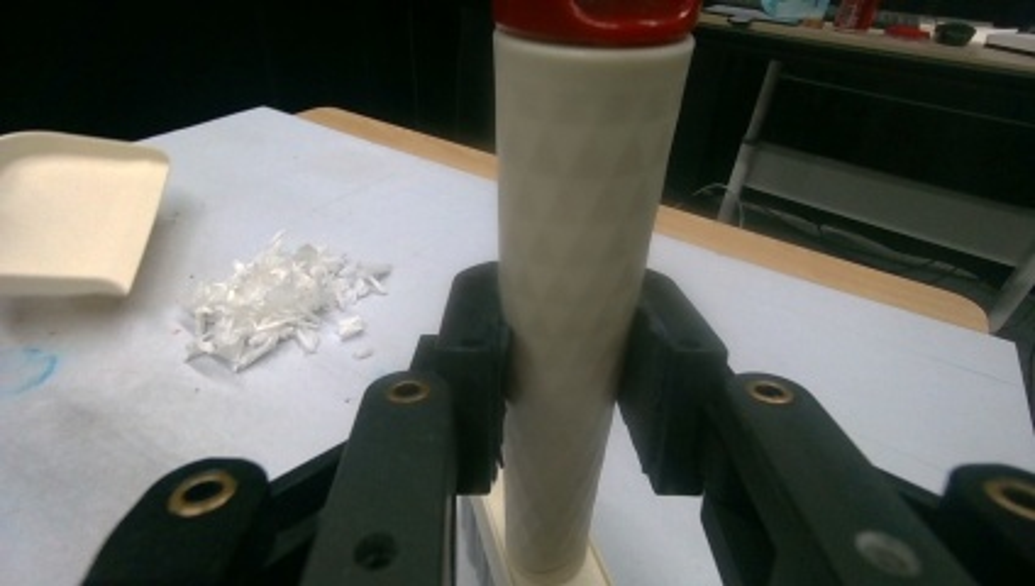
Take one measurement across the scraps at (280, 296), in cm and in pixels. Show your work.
Actual size ≈ 13.4 cm
Endpoints: (194, 320), (389, 266)
Size in pixels = √((389 − 194)² + (320 − 266)²) = 202 px
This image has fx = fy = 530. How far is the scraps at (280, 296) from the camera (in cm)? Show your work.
Distance = focal length × actual size / size in pixels = 530 × 13.4 / 202 = 35.2 cm
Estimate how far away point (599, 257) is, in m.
0.075
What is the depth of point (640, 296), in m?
0.089
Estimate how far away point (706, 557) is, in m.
0.234
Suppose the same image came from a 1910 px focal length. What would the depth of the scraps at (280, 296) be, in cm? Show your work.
Distance = focal length × actual size / size in pixels = 1910 × 13.4 / 202 = 126.7 cm
